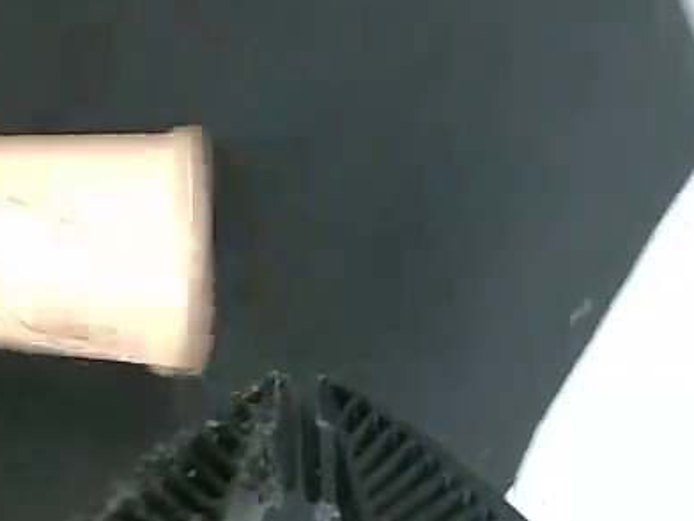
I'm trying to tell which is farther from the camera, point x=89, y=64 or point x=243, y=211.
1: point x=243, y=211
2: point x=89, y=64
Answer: 1
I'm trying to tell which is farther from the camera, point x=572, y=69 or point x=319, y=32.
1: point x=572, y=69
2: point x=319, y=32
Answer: 1
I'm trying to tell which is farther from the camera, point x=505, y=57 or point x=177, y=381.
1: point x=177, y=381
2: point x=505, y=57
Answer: 2
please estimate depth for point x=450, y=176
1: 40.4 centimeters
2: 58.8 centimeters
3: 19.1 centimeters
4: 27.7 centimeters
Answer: 1
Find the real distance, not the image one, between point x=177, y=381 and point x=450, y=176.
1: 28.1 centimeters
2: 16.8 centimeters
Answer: 2
